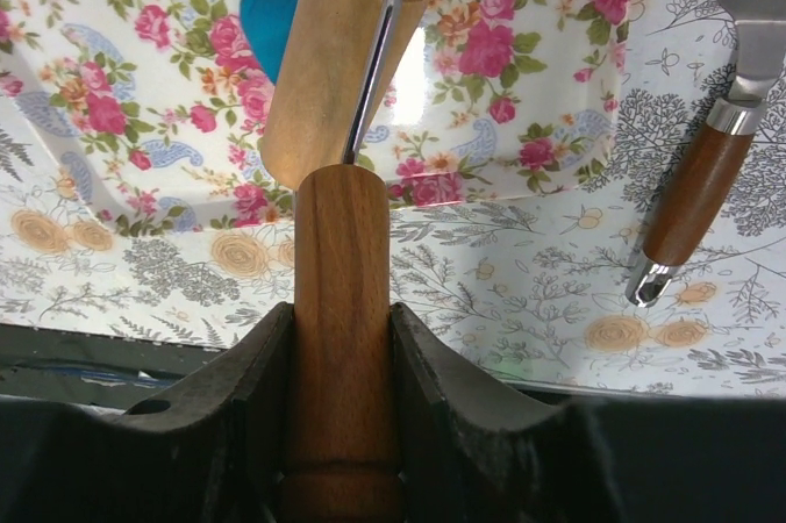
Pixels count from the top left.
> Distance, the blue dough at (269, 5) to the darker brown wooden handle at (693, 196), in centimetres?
21.6 centimetres
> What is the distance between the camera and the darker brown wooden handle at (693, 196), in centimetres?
24.0 centimetres
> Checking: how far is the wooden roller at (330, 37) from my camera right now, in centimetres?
16.1 centimetres
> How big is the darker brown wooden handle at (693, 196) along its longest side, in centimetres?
7.3 centimetres
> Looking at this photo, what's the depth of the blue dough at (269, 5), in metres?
0.209 metres
